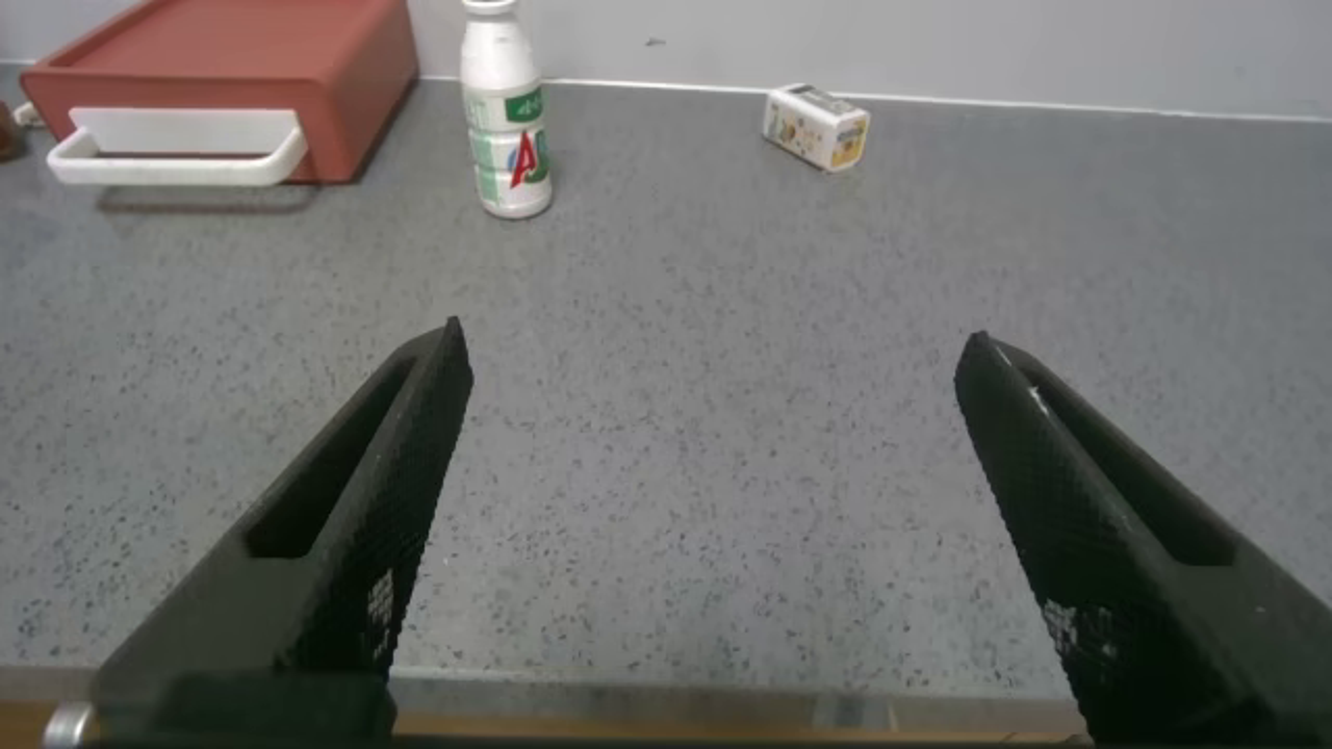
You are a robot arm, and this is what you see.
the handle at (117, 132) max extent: 156 mm
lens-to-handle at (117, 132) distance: 458 mm
